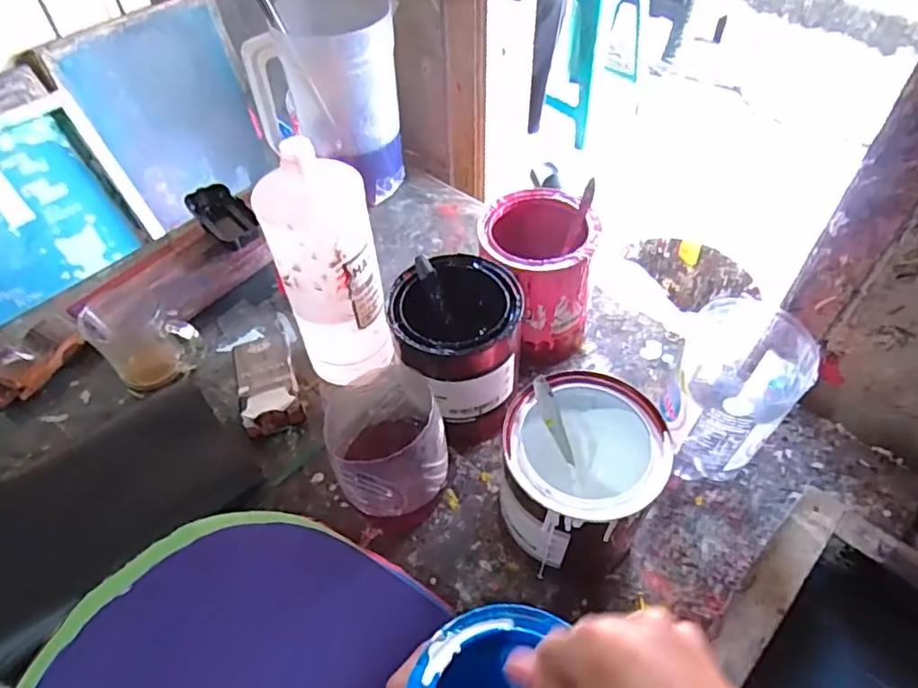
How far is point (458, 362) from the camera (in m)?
0.462
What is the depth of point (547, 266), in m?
0.517
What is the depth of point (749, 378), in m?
0.430
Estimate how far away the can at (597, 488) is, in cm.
43.9
